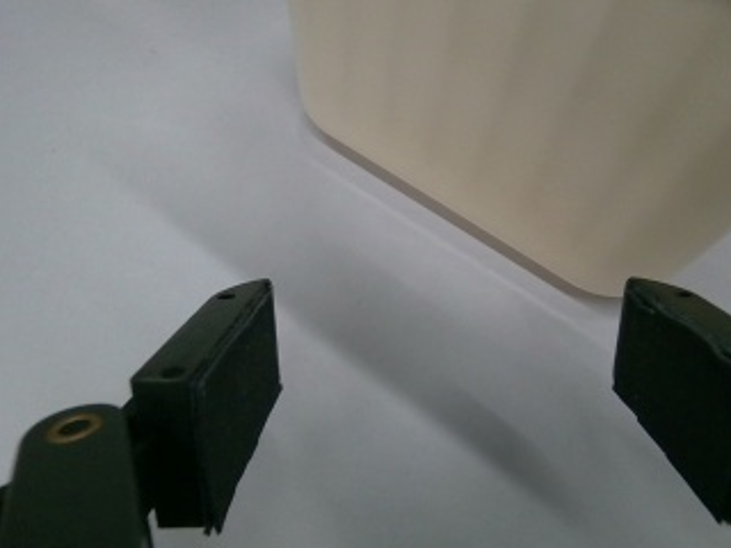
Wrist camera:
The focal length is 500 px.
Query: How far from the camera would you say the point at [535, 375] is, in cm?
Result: 13.1 centimeters.
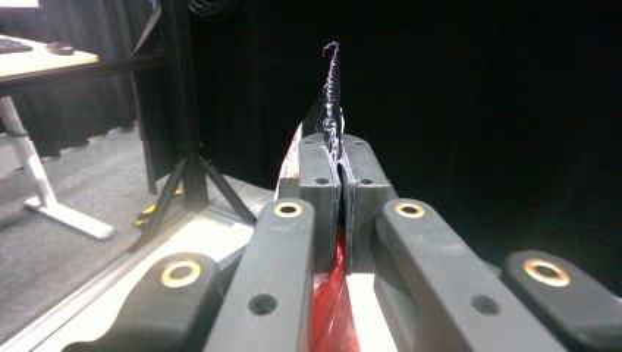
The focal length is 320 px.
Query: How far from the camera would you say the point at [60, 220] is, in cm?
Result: 143.2 centimeters.
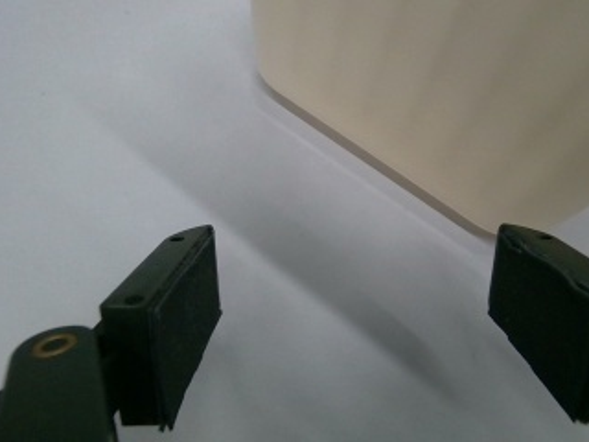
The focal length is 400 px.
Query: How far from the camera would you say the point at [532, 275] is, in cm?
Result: 7.8 centimeters.
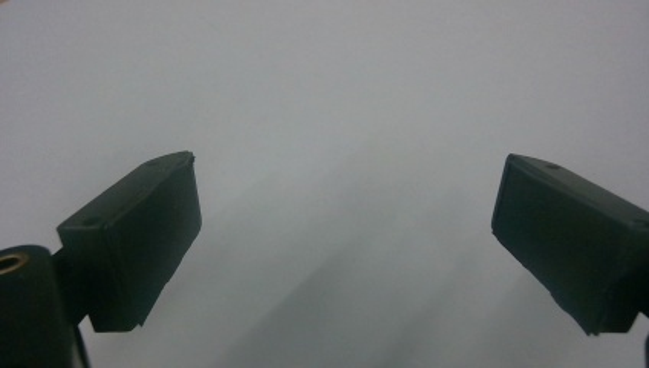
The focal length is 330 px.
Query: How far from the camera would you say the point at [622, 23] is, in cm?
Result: 22.0 centimeters.
